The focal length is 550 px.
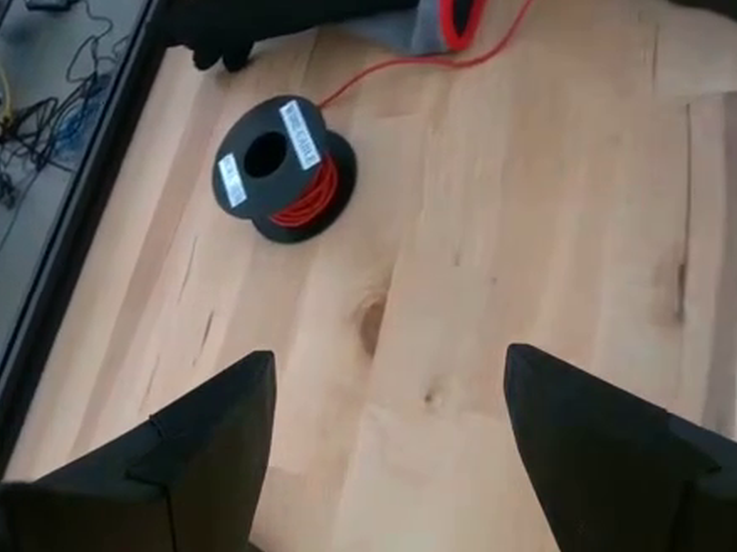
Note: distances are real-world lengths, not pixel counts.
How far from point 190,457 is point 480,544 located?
0.166 meters

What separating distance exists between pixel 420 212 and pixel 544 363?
6.57 inches

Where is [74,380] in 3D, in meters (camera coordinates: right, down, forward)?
(-0.178, 0.063, 0.321)

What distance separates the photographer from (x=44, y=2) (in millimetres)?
2257

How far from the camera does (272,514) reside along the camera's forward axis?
23.5cm

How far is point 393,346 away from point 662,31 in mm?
176

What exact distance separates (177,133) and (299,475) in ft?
0.794

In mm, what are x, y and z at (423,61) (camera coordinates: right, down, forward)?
(29, -112, 285)

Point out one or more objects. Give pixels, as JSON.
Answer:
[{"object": "red-orange cord", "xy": [470, 62]}]

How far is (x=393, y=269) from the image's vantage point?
250mm

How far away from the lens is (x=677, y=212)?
8.09 inches

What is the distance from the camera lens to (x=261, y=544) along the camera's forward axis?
23.3 centimetres

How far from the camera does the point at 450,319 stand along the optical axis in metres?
0.230

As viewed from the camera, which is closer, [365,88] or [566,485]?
[566,485]

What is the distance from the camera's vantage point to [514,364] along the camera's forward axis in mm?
103

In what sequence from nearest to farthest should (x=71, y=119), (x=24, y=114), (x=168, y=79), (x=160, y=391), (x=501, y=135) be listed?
(x=501, y=135) → (x=160, y=391) → (x=168, y=79) → (x=71, y=119) → (x=24, y=114)

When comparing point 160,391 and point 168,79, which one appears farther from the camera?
point 168,79

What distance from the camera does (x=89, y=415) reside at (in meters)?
0.306
